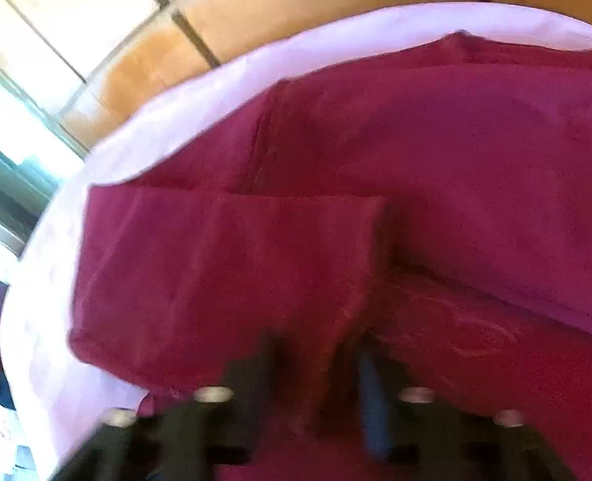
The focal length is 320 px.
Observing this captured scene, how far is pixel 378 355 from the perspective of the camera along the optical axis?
9.5 cm

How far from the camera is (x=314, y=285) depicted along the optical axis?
0.12 meters

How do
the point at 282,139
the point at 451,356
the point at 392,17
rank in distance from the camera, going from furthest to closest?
the point at 392,17, the point at 282,139, the point at 451,356

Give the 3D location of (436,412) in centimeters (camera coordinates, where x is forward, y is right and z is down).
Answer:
(6.5, 3.5, 4.3)

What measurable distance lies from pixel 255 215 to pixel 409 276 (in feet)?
0.25

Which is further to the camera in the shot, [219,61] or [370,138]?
[219,61]

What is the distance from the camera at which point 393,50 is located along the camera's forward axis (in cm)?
23.7

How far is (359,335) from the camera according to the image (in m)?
0.11

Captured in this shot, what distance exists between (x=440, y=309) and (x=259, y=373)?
7.3cm

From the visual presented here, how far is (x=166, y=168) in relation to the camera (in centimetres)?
23.4

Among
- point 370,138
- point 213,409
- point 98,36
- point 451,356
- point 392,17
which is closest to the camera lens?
point 213,409

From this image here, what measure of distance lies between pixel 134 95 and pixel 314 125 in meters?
0.59

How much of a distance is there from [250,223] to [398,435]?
11.1cm

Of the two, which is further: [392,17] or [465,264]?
[392,17]

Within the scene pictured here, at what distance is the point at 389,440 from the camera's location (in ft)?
0.20

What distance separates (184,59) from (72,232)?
13.31 inches

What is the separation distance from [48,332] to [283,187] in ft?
1.31

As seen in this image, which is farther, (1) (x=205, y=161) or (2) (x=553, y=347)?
(1) (x=205, y=161)

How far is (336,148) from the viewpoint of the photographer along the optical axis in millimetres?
171

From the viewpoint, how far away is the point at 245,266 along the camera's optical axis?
5.52 inches

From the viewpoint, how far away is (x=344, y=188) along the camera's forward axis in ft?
0.51

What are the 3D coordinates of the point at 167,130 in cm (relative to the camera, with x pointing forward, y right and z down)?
(39.0, -17.5, -15.0)

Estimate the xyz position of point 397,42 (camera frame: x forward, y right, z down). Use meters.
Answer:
(0.239, 0.089, -0.183)
